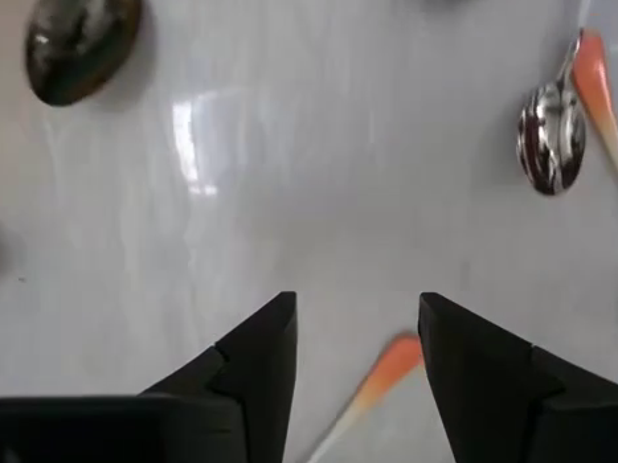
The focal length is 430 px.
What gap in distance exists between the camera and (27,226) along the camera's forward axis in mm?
207

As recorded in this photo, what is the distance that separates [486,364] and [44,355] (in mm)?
226

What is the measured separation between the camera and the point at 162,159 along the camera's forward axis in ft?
0.662

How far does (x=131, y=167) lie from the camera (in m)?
0.202

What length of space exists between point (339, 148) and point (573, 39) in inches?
4.67

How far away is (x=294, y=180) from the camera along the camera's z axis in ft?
0.671

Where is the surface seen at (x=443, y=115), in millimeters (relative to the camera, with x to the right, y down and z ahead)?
(63, -54, 199)

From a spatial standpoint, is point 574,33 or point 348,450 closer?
point 574,33

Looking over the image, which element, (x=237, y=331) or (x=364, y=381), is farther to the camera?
(x=364, y=381)

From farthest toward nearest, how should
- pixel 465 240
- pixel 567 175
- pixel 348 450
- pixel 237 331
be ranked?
pixel 348 450, pixel 465 240, pixel 567 175, pixel 237 331

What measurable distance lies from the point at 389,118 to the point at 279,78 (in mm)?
54

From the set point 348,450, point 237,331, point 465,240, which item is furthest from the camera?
point 348,450

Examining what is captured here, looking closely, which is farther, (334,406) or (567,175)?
(334,406)

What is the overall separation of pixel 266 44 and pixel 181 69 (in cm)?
4.0

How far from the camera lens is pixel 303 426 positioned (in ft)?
0.753

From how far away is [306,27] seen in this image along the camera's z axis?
7.54 inches

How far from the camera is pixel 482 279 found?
215 millimetres

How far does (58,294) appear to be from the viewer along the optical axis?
0.213m

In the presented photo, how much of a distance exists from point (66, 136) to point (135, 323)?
0.311 feet

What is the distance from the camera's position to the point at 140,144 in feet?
0.658

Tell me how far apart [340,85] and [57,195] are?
14.2 centimetres

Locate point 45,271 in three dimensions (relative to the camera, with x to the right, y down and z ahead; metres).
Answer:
(-0.129, 0.020, 0.211)

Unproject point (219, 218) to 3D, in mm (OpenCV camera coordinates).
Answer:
(-43, -6, 208)
